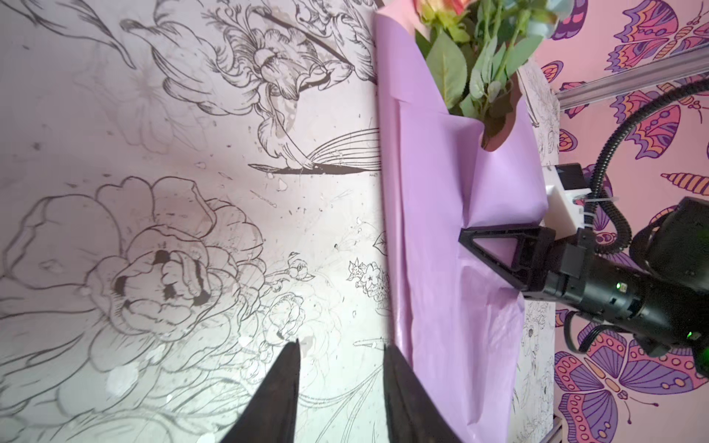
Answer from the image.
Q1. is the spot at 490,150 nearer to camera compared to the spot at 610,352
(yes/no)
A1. Yes

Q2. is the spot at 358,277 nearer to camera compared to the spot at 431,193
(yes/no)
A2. Yes

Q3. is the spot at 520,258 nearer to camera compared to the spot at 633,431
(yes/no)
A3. Yes

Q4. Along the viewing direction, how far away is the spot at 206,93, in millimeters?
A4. 139

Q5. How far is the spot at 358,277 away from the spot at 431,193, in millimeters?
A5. 108

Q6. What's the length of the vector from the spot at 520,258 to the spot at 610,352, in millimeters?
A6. 526

